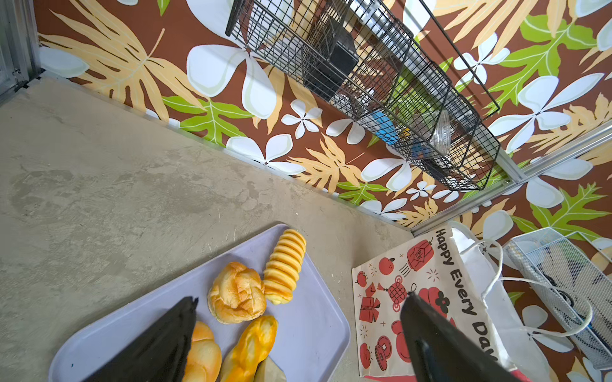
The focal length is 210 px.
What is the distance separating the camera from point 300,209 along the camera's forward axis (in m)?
0.57

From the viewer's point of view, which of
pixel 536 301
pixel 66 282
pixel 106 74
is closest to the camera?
pixel 66 282

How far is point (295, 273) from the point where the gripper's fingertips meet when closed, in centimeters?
32.9

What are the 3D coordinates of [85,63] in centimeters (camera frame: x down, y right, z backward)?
(-21.7, -40.6, -39.5)

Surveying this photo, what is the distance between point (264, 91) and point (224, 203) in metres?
0.24

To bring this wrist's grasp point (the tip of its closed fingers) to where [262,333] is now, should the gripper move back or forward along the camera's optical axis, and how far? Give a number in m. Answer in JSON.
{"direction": "forward", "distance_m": 0.238}

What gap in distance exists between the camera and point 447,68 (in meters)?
0.45

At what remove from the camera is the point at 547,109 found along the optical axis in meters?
0.53

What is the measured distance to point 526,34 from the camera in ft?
1.32

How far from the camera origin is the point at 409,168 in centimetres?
66.9

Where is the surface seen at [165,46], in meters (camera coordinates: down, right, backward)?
(-0.238, -0.249, -0.385)

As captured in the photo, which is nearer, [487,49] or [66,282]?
[66,282]

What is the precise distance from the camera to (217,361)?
0.28 metres

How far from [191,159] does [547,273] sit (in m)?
0.98

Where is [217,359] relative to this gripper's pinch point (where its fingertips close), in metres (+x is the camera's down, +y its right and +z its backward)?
(0.157, -0.112, -0.181)

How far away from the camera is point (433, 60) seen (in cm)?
39.4

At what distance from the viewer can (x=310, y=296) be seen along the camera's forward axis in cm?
44.6

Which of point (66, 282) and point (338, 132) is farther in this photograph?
point (338, 132)

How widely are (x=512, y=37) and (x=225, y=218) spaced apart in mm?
641

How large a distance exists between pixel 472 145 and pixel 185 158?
73.3cm

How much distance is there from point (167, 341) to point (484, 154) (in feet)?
2.67

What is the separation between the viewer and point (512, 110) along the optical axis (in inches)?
20.78

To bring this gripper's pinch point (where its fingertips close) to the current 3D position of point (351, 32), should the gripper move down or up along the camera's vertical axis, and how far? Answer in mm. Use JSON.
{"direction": "up", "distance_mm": 308}

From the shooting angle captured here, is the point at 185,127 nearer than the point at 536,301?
Yes

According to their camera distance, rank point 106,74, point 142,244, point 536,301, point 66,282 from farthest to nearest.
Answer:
point 536,301 → point 106,74 → point 142,244 → point 66,282

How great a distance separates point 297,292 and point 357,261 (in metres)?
0.23

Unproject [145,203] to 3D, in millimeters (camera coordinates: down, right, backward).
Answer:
(25, -264, -356)
